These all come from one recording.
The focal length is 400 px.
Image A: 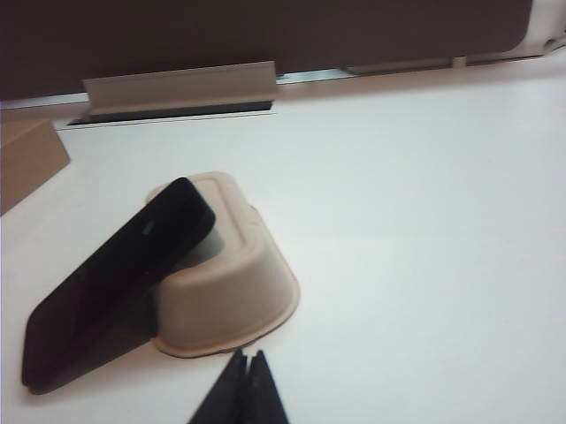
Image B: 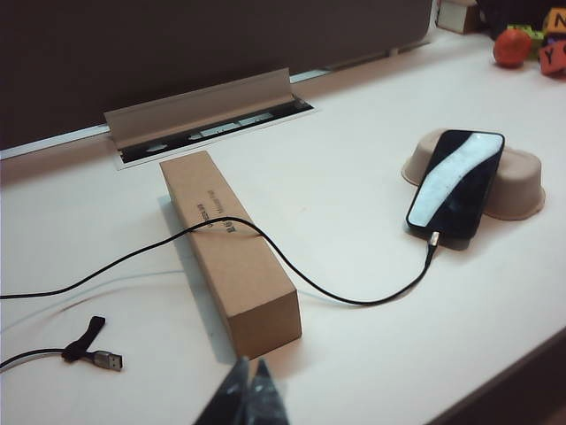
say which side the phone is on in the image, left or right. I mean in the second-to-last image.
left
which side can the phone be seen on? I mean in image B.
right
